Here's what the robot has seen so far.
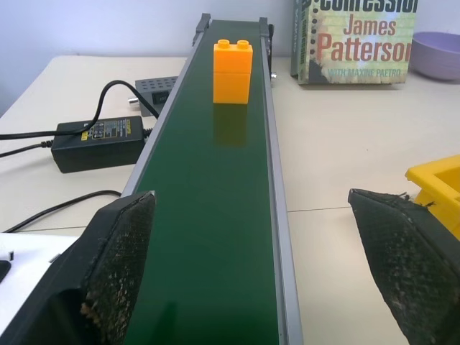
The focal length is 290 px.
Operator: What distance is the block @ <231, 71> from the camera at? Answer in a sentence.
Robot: The estimated depth of the block @ <231, 71> from the camera is 236 millimeters.
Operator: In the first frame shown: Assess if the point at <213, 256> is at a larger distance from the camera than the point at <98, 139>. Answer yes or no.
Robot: No.
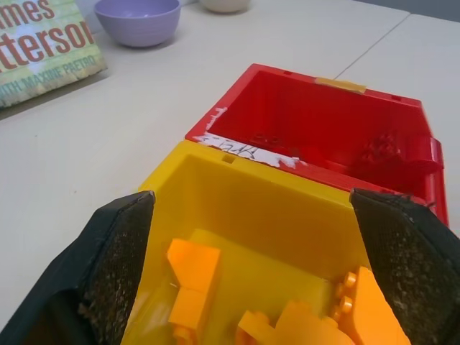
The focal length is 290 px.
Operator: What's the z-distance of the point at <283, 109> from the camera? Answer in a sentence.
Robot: From the viewpoint of this photo, the point at <283, 109> is 248 millimeters away.
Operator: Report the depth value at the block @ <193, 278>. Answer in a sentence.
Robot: Seen from the camera, the block @ <193, 278> lies at a depth of 154 millimeters.
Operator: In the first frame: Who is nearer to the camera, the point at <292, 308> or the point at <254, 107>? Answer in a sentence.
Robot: From the camera's viewpoint, the closer of the point at <292, 308> and the point at <254, 107> is the point at <292, 308>.
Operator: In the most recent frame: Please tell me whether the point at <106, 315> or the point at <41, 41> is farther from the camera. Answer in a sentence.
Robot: Of the two, the point at <106, 315> and the point at <41, 41>, the farther is the point at <41, 41>.
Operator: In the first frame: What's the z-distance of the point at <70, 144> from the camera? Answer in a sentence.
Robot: The point at <70, 144> is at a depth of 280 millimeters.
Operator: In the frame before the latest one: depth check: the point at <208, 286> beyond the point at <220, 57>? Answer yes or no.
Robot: No.
